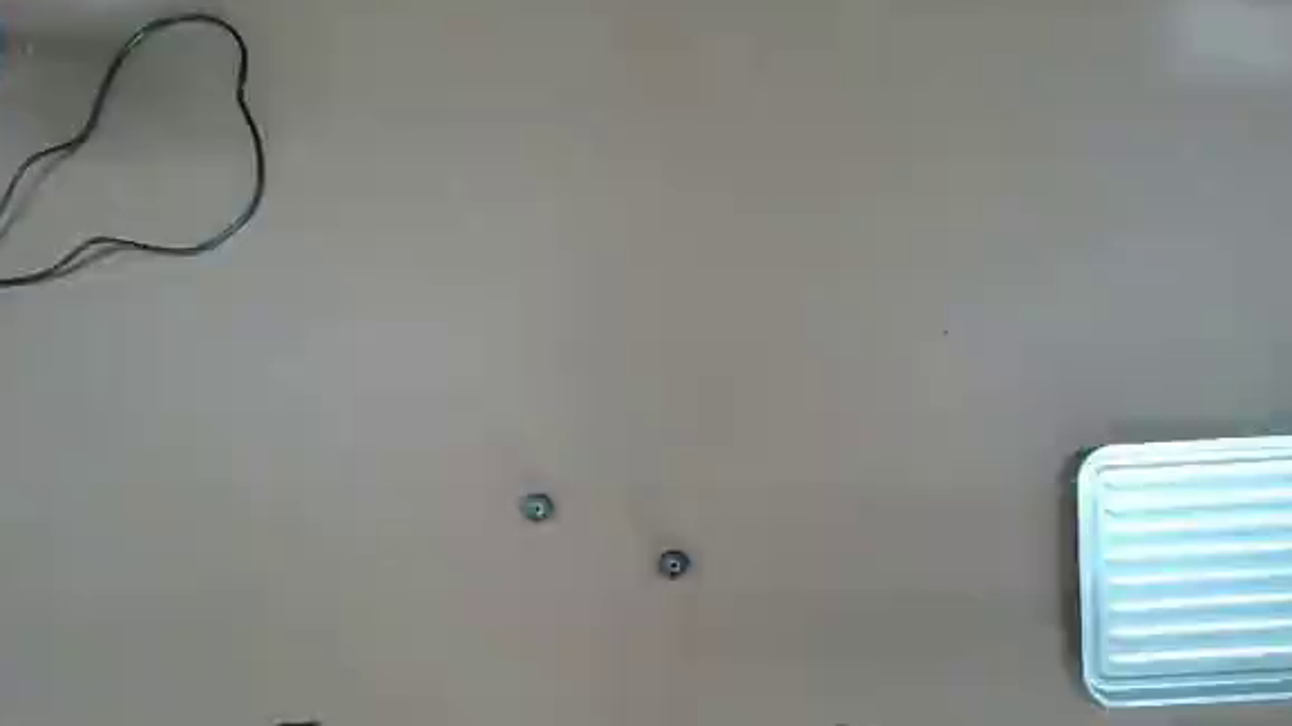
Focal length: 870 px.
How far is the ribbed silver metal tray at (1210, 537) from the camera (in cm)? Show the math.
True span ~ 19.8 cm
Edge pixels: (1207, 441), (1217, 700)
Apparent span = sqrt((1217 - 1207)**2 + (700 - 441)**2) = 259 px
Depth = focal length * true span / apparent span = 870 * 19.8 / 259 = 66.5 cm
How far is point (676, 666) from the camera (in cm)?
65.7
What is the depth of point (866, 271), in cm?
64.8
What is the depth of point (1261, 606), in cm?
65.7
